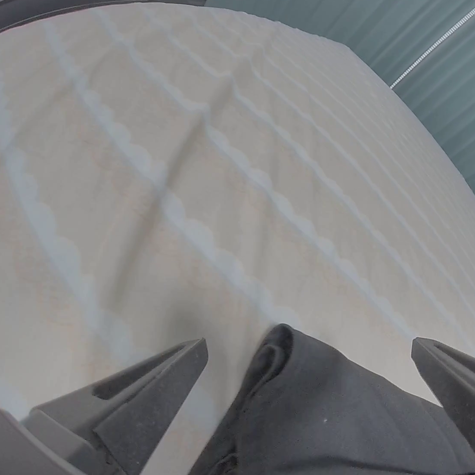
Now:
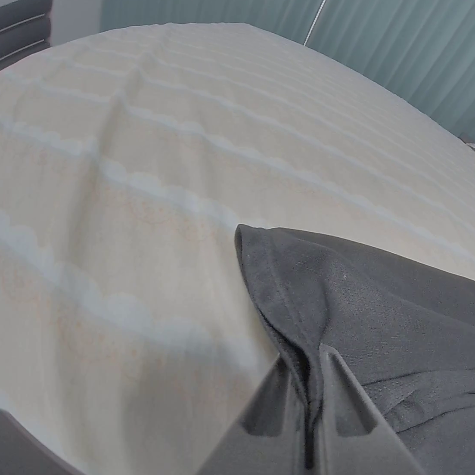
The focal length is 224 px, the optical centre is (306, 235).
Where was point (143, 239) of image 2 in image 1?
[184, 302]
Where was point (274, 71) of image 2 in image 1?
[356, 120]
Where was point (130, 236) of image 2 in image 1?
[173, 294]
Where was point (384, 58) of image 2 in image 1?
[461, 129]
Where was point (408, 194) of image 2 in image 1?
[428, 301]
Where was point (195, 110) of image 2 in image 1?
[270, 155]
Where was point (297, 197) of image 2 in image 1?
[330, 291]
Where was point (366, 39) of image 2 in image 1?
[451, 104]
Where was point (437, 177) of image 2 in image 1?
[463, 282]
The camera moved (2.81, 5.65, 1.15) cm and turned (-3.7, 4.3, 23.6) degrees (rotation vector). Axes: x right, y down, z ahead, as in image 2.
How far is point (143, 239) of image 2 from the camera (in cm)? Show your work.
Same point in image 1: (184, 302)
Lens distortion: too large to triangulate
Estimated depth: about 10.5 cm
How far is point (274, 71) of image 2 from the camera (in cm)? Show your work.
Same point in image 1: (356, 120)
Lens distortion: too large to triangulate
Estimated depth: about 37.3 cm
